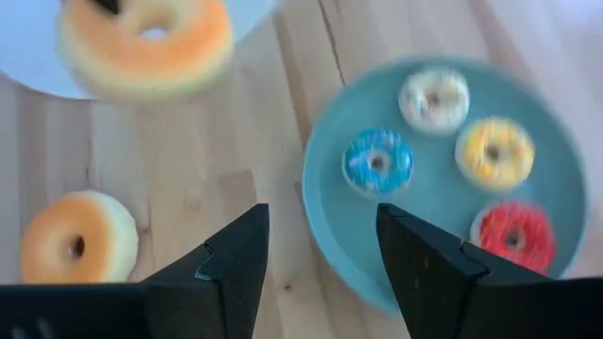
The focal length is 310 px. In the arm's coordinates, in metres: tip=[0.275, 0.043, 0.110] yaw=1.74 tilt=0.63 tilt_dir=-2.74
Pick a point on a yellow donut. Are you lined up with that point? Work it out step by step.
Yellow donut: pixel (495, 146)
Going straight down, the gripper lands at: (341, 233)
Error right in the image: about 0.108 m
Error up in the image: about 0.057 m
Image right, in the arm's axes = (cos(yaw), sin(yaw)) = (cos(1.74), sin(1.74)) = (-0.168, 0.986)
Image up, in the arm's axes = (-sin(yaw), cos(yaw)) = (-0.986, -0.168)
Move = error right * image right + error up * image up = 0.108 * (-0.168, 0.986) + 0.057 * (-0.986, -0.168) = (-0.074, 0.097) m
New position = tip + move = (0.275, 0.043) + (-0.074, 0.097) = (0.201, 0.140) m
Distance to move = sqrt((-0.074)^2 + 0.097^2) = 0.122 m
Lined up (within 0.02 m)? 0.122 >= 0.02, so no
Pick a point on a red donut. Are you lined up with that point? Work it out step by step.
Red donut: pixel (515, 235)
Going straight down, the gripper lands at: (341, 233)
Error right in the image: about 0.112 m
Error up in the image: about -0.004 m
Image right, in the arm's axes = (cos(yaw), sin(yaw)) = (cos(1.74), sin(1.74)) = (-0.168, 0.986)
Image up, in the arm's axes = (-sin(yaw), cos(yaw)) = (-0.986, -0.168)
Move = error right * image right + error up * image up = 0.112 * (-0.168, 0.986) + (-0.004) * (-0.986, -0.168) = (-0.015, 0.111) m
New position = tip + move = (0.275, 0.043) + (-0.015, 0.111) = (0.260, 0.154) m
Distance to move = sqrt((-0.015)^2 + 0.111^2) = 0.112 m
Lined up (within 0.02 m)? 0.112 >= 0.02, so no
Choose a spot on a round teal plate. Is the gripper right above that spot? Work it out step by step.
Round teal plate: pixel (440, 198)
Going straight down, the gripper lands at: (341, 233)
Error right in the image: about 0.071 m
Error up in the image: about 0.023 m
Image right, in the arm's axes = (cos(yaw), sin(yaw)) = (cos(1.74), sin(1.74)) = (-0.168, 0.986)
Image up, in the arm's axes = (-sin(yaw), cos(yaw)) = (-0.986, -0.168)
Move = error right * image right + error up * image up = 0.071 * (-0.168, 0.986) + 0.023 * (-0.986, -0.168) = (-0.035, 0.066) m
New position = tip + move = (0.275, 0.043) + (-0.035, 0.066) = (0.240, 0.109) m
Distance to move = sqrt((-0.035)^2 + 0.066^2) = 0.075 m
Lined up (within 0.02 m)? 0.075 >= 0.02, so no
